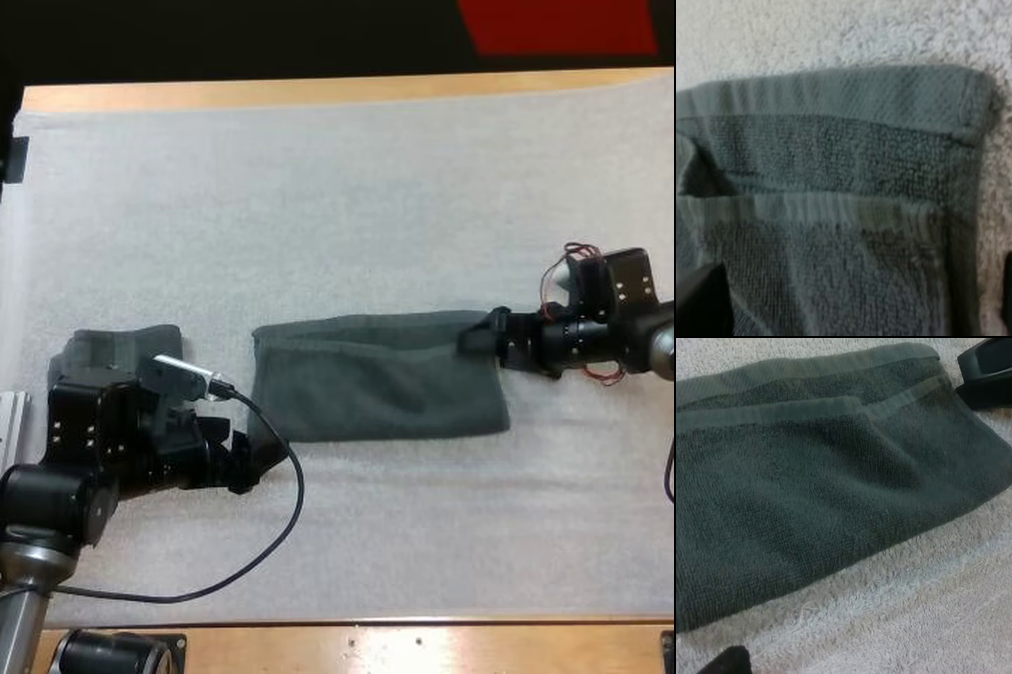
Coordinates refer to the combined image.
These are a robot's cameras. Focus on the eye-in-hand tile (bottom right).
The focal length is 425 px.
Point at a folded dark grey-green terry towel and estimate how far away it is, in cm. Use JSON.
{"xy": [816, 478], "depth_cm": 27.3}
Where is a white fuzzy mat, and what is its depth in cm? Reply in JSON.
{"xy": [955, 604], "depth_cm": 30.4}
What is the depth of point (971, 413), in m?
0.365
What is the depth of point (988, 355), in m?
0.327
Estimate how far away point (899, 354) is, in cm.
34.7
